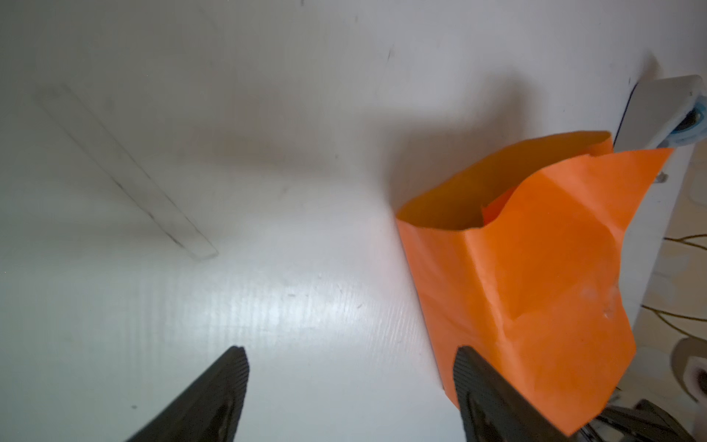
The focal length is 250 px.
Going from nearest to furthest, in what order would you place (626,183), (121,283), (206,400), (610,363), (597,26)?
(206,400), (121,283), (626,183), (610,363), (597,26)

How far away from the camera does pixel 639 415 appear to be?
0.253 meters

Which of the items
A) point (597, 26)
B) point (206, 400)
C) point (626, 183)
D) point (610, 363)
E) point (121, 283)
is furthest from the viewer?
point (597, 26)

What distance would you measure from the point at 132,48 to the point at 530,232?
0.222m

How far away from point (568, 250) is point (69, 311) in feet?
0.912

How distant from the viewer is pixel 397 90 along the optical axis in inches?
6.74

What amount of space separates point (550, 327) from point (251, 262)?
0.195 m

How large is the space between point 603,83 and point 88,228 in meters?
0.468

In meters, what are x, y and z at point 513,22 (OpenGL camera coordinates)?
(0.135, 0.155, -0.206)

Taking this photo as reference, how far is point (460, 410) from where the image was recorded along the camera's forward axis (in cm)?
9.1

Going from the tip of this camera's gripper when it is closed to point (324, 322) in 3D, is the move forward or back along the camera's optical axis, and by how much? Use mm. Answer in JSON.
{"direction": "forward", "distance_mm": 85}

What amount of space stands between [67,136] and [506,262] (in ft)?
0.724

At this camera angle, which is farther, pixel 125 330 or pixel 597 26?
pixel 597 26

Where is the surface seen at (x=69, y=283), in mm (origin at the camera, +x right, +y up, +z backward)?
(-135, -28, -117)

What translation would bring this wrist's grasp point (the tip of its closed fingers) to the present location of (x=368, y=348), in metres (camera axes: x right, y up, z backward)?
(0.013, -0.047, -0.107)

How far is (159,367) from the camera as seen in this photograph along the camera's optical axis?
13.9 cm

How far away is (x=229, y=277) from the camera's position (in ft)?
0.481

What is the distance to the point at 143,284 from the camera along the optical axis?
5.08 inches

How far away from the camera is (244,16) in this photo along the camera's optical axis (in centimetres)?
12.7

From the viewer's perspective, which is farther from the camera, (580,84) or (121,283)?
(580,84)

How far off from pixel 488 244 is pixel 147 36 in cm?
19.1

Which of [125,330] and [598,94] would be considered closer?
[125,330]

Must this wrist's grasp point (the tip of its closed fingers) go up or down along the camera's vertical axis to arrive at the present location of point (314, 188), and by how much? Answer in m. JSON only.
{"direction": "up", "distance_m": 0.070}

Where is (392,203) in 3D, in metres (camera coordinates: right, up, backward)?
(0.030, 0.012, -0.186)

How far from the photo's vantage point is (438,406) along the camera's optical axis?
25.7 centimetres

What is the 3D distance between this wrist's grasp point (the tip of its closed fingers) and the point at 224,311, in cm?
9.4

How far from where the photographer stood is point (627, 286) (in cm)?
43.1
